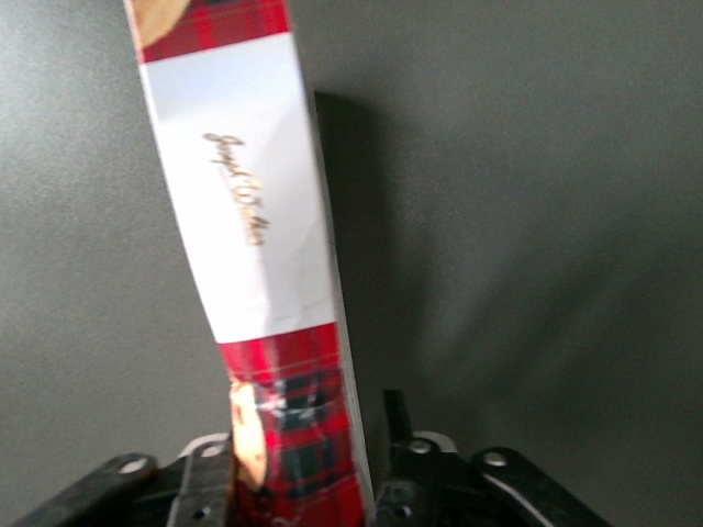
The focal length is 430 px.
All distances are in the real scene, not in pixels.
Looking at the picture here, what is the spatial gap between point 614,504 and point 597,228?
4.46 inches

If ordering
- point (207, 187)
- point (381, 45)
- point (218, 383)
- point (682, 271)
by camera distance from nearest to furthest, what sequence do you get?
point (207, 187), point (682, 271), point (381, 45), point (218, 383)

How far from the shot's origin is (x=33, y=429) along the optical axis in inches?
9.35

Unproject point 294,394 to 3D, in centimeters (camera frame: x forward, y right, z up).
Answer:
(9.8, -1.4, -2.9)

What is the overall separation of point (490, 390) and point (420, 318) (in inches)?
1.66

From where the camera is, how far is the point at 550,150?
0.557 ft

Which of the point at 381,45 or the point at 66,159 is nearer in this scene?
the point at 381,45

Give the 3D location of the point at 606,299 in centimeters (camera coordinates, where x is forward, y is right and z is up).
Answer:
(16.8, 10.0, -1.2)

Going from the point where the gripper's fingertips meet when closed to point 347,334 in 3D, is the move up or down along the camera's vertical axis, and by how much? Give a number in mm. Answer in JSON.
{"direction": "up", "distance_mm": 23}

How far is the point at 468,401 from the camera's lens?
7.24 inches

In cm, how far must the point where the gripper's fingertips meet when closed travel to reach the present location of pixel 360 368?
3.5

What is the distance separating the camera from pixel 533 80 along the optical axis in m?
0.169

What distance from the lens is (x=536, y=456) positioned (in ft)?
0.588

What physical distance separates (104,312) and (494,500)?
20.7 centimetres

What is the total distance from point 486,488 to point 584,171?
0.418ft

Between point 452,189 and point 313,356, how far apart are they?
110mm

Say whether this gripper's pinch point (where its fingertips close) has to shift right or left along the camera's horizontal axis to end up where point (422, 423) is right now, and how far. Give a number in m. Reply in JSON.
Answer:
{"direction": "right", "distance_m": 0.042}

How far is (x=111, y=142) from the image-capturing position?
0.214 metres

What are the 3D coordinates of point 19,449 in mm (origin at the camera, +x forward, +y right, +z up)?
(241, -190, -102)

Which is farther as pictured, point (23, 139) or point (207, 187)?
point (23, 139)

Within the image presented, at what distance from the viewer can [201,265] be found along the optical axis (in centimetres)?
9.3

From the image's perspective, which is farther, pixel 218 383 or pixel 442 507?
pixel 218 383

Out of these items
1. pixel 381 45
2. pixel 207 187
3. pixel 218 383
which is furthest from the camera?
pixel 218 383

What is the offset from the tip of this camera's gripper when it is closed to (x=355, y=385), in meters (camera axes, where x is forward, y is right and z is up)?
(0.032, 0.012, -0.001)

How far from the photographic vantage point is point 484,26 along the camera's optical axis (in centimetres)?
17.2

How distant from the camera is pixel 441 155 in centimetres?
18.0

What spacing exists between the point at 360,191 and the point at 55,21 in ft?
0.595
